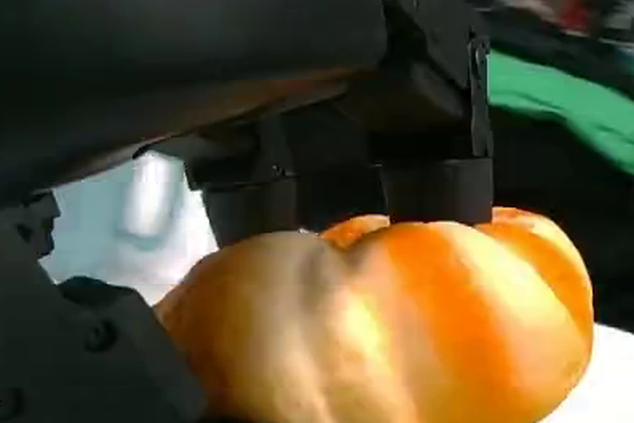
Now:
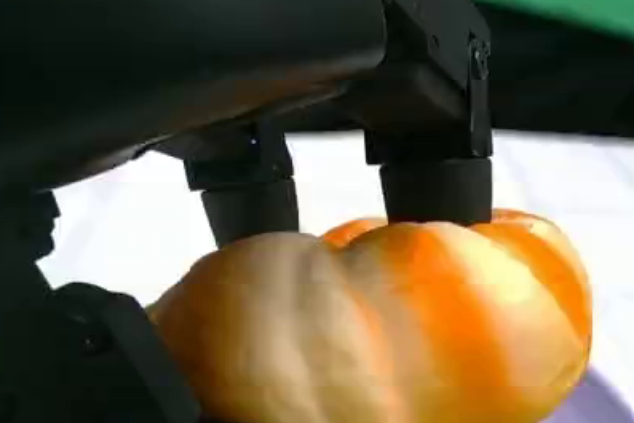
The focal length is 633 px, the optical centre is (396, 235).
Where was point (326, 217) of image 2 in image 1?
hidden
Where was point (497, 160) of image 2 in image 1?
out of view
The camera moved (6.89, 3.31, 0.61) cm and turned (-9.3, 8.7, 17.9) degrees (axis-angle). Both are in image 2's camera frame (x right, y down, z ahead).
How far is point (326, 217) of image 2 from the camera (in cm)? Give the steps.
Same point in image 1: hidden, so can't triangulate
Depth by eye ≈ 37.2 cm
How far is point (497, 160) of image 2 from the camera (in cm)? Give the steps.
Same point in image 1: out of view, so can't triangulate
Depth by eye ≈ 47.3 cm
